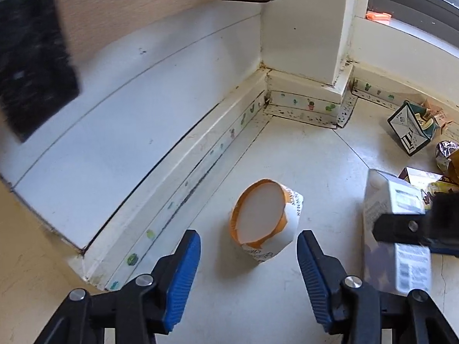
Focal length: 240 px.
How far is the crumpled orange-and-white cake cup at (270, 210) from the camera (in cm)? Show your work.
Real size ≈ 5.0 cm
Edges: (247, 253), (285, 185)
Apparent size = sqrt((285 - 247)^2 + (253 - 185)^2) = 78 px
Depth = focal length * real size / apparent size = 240 * 5.0 / 78 = 15.4 cm
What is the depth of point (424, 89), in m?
0.255
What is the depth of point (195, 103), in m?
0.183
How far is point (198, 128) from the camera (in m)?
0.194
